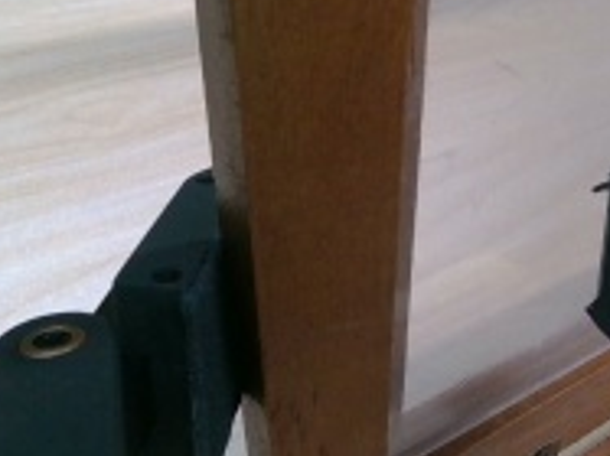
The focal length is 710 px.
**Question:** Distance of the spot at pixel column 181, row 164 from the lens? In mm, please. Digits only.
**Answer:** 212

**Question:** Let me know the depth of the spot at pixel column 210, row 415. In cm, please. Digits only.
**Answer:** 8

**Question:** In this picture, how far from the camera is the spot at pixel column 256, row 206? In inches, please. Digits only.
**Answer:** 3

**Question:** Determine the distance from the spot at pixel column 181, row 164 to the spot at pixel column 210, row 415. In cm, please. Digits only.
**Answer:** 14

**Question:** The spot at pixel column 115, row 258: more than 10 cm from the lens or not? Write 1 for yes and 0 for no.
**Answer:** 1

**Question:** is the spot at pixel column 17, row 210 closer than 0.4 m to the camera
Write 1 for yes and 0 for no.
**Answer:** 1

